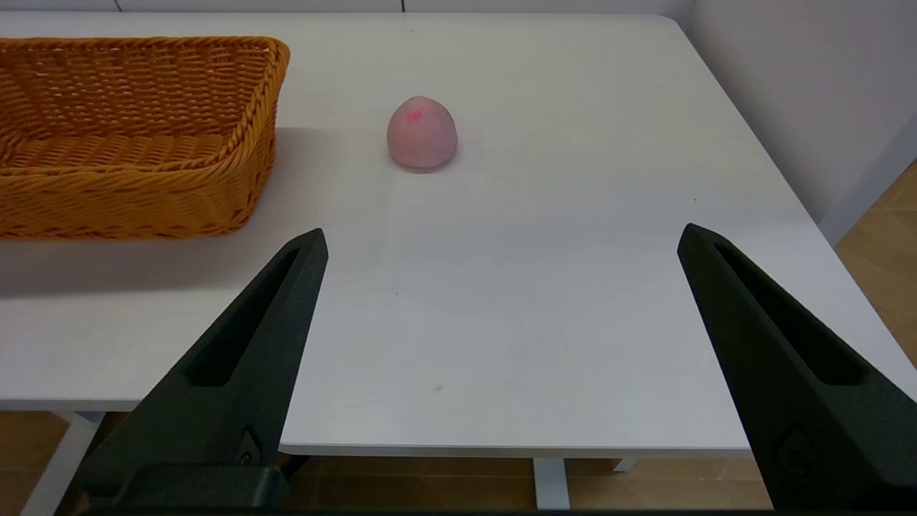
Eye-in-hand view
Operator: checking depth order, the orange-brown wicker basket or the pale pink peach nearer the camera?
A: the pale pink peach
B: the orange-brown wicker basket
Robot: A: the pale pink peach
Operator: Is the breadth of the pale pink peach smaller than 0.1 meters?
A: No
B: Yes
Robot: B: Yes
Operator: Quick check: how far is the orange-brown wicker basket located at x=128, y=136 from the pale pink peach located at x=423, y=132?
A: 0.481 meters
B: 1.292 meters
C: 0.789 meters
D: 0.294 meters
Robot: D: 0.294 meters
